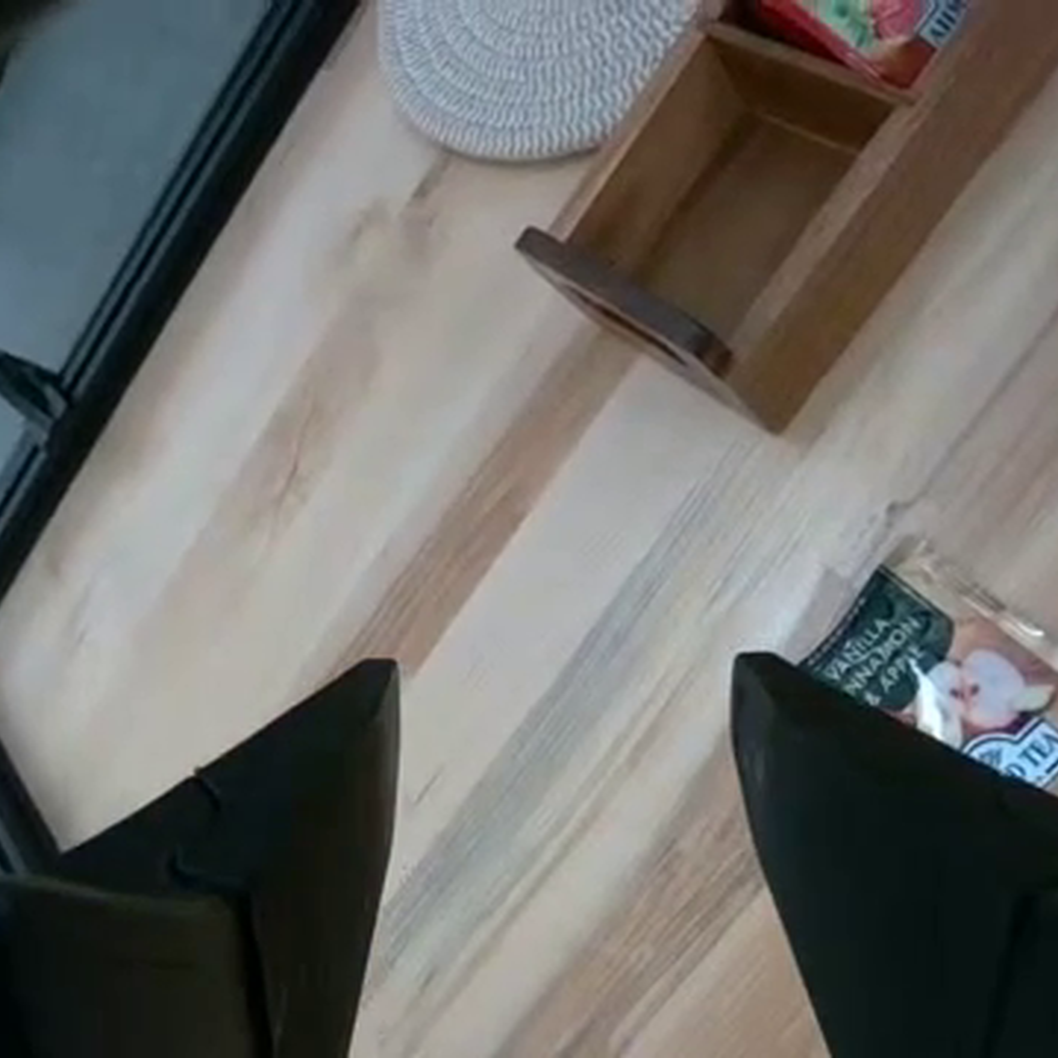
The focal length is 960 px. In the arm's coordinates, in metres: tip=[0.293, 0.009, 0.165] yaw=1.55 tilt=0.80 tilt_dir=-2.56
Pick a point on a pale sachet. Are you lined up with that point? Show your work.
Pale sachet: at (965, 692)
Going straight down, the gripper lands at: (856, 766)
Error right in the image ≈ 0.029 m
Error up in the image ≈ 0.017 m
Image right, in the arm's axes = (cos(yaw), sin(yaw)) = (cos(1.55), sin(1.55)) = (0.021, 1.000)
Image up, in the arm's axes = (-sin(yaw), cos(yaw)) = (-1.000, 0.021)
Move = error right × image right + error up × image up = 0.029 × (0.021, 1.000) + 0.017 × (-1.000, 0.021) = (-0.016, 0.029) m
Target = tip + move = (0.293, 0.009) + (-0.016, 0.029) = (0.277, 0.038) m
Length of the move = √((-0.016)² + 0.029²) = 0.033 m
Lined up (within 0.02 m)? 0.033 ≥ 0.02, so no
